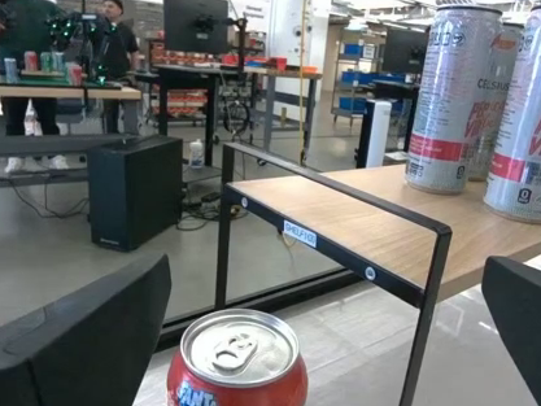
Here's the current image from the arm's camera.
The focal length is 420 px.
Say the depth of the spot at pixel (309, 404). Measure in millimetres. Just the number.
333
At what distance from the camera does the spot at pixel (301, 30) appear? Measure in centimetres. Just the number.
500.3
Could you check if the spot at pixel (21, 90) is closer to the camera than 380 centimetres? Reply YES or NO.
YES
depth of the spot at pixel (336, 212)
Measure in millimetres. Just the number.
303
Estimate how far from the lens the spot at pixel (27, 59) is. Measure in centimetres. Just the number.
247.8
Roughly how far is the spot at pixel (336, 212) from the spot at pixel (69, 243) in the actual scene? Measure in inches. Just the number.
95.9
